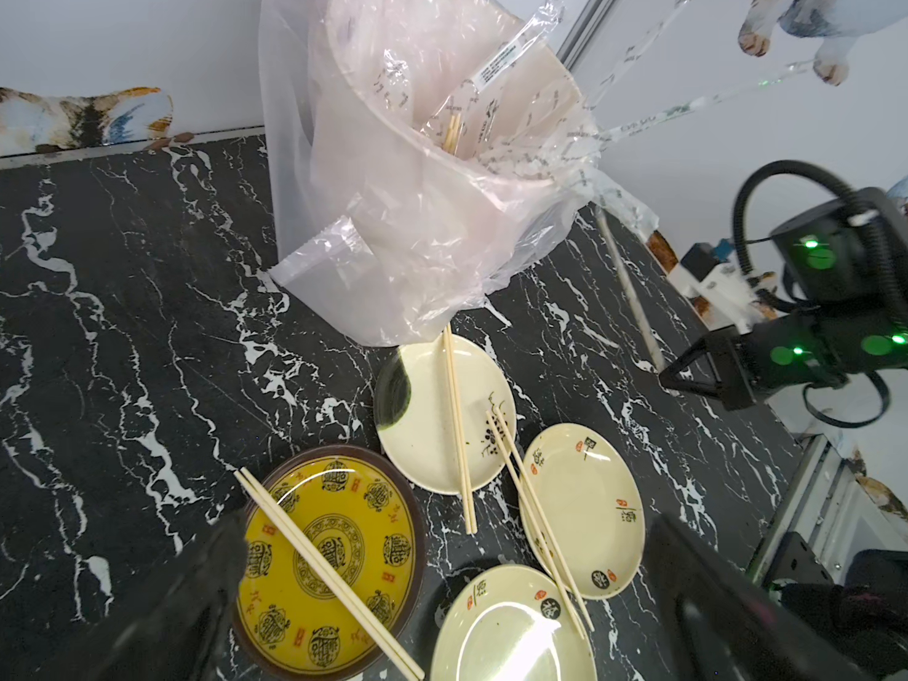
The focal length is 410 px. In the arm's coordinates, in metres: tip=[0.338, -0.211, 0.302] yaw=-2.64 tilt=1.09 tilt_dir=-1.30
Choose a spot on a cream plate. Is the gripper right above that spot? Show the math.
Cream plate: pixel (580, 477)
Spot straight below the gripper: (307, 572)
Offset right in the image ≈ 0.267 m
Offset up in the image ≈ 0.083 m
Image right, in the arm's axes = (cos(yaw), sin(yaw)) = (cos(-2.64), sin(-2.64)) = (-0.877, -0.481)
Image up, in the arm's axes = (-sin(yaw), cos(yaw)) = (0.481, -0.877)
Move = offset right × image right + offset up × image up = 0.267 × (-0.877, -0.481) + 0.083 × (0.481, -0.877) = (-0.194, -0.201) m
Goal = tip + move = (0.338, -0.211) + (-0.194, -0.201) = (0.144, -0.412) m
Length of the move = √((-0.194)² + (-0.201)²) = 0.279 m
Lined up (within 0.02 m)? 0.279 ≥ 0.02, so no
